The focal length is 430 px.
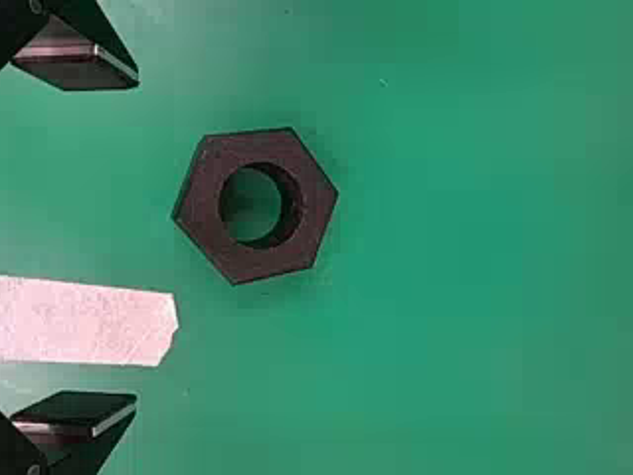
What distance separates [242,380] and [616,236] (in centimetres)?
40.8

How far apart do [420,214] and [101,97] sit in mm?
244

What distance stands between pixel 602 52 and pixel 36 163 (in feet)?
1.648

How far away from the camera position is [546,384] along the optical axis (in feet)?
1.355

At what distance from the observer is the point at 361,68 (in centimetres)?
33.0

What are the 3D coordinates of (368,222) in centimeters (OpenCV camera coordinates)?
(4.2, -1.2, 33.7)

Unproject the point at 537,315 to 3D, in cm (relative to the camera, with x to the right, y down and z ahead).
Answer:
(21.6, 7.7, 40.3)

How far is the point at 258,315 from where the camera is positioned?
311mm

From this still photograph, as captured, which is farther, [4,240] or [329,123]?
[329,123]

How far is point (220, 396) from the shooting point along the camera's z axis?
0.305 m

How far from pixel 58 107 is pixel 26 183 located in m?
0.049

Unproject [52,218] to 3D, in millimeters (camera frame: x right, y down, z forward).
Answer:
(-159, -11, 267)

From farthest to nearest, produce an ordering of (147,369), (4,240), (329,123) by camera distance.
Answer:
(329,123) → (147,369) → (4,240)

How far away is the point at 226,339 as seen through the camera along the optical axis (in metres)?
0.304

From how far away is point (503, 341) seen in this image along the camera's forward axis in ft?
1.282

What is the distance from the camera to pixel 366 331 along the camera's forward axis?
0.341 m

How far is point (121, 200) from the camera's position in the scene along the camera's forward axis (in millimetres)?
279

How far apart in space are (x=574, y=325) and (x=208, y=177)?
1.289ft

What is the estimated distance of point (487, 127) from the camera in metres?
0.372

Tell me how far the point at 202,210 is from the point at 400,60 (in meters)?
0.207

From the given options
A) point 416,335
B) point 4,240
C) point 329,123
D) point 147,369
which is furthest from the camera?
point 416,335

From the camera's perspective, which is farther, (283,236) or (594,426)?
(594,426)
